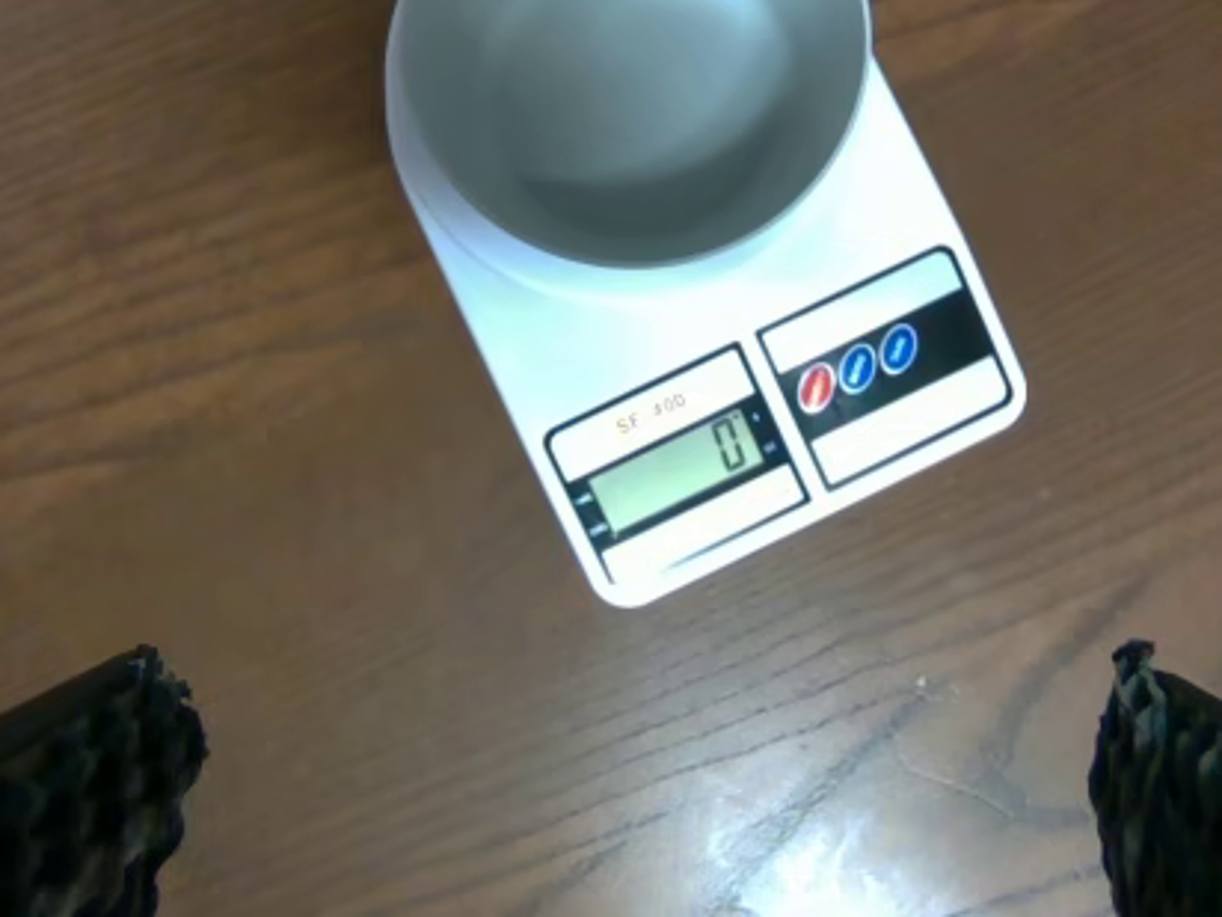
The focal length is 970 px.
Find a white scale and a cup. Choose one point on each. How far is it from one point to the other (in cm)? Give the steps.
White scale: pixel (737, 384), depth ~ 30.0 cm
Cup: pixel (636, 7), depth ~ 28.6 cm
Offset across the image ~ 11.6 cm
Depth offset = 30.0 - 28.6 = 1.4 cm
Straight-line distance = sqrt(offset across the image**2 + depth offset**2) = sqrt(11.6**2 + 1.4**2) = 11.7 cm
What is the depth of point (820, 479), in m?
0.30
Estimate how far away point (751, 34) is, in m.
0.28
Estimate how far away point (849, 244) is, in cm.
30.2
